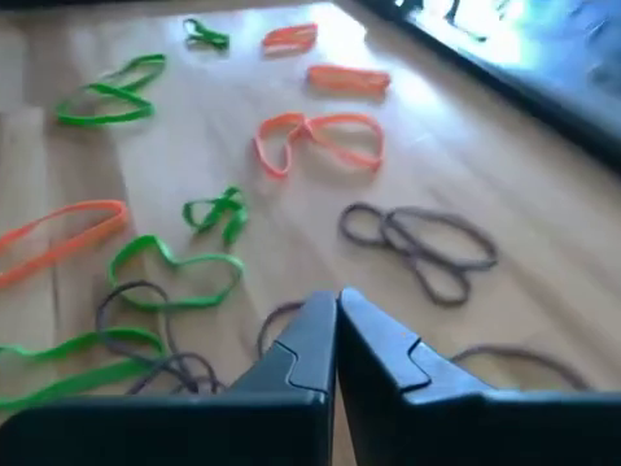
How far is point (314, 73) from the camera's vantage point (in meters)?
0.38

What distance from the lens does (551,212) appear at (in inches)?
10.61

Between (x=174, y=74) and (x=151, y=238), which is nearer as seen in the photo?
(x=151, y=238)

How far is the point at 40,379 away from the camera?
0.17 meters

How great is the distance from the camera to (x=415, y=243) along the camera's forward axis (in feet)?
0.79

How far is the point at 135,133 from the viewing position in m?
0.29

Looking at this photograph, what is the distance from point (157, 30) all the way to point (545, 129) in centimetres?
37.7

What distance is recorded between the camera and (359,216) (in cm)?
25.2

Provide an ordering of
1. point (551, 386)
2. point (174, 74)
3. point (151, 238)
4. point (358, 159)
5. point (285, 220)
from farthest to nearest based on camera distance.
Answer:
1. point (174, 74)
2. point (358, 159)
3. point (285, 220)
4. point (151, 238)
5. point (551, 386)

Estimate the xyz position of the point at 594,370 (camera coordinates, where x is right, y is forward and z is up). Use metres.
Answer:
(0.129, 0.193, -0.063)

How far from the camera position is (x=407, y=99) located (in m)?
0.36

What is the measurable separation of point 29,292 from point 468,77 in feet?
1.28

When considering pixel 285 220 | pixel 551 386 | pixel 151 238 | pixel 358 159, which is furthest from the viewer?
pixel 358 159

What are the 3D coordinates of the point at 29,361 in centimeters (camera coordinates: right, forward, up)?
(-11.8, 17.1, -5.4)

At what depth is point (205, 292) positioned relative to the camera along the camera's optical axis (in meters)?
0.20

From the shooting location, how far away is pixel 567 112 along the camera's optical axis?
333 mm

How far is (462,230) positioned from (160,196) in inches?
7.12

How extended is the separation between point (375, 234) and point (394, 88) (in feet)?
0.61

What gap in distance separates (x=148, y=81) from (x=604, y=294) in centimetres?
35.4

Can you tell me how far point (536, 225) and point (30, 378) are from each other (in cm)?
27.7

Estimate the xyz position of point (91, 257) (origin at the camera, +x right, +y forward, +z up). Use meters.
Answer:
(-0.113, 0.213, -0.013)

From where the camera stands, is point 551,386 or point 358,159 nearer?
point 551,386
